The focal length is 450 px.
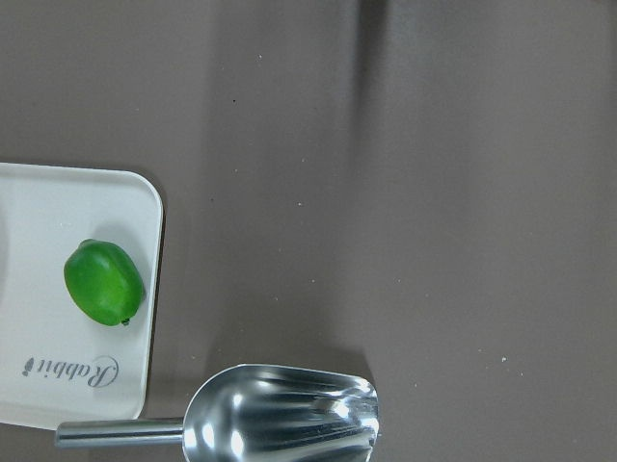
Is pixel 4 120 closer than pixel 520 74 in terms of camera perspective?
No

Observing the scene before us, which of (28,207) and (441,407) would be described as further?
(28,207)

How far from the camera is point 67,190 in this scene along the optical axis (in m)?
0.389

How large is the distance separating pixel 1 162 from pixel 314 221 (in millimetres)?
288

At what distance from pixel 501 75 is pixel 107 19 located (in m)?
0.341

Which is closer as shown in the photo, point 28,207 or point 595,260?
point 595,260

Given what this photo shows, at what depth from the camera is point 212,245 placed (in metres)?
0.376

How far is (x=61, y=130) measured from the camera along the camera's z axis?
394 millimetres

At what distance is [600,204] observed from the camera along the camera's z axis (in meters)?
0.347

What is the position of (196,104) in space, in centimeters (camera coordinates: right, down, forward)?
(-9.7, -10.8, 38.2)

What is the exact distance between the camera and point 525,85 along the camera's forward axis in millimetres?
356

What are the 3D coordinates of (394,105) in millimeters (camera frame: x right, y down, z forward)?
(70, -102, 366)

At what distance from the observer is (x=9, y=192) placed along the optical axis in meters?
0.395

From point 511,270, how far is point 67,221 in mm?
374

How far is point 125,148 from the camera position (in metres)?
0.387

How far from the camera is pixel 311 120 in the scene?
0.372 meters

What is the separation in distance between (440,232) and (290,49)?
19.7cm

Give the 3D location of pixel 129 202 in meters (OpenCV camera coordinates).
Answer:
(-0.154, -0.023, 0.382)

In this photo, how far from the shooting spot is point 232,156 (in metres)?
0.377

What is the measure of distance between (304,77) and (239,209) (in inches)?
4.86

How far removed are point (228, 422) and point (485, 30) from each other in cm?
37.3
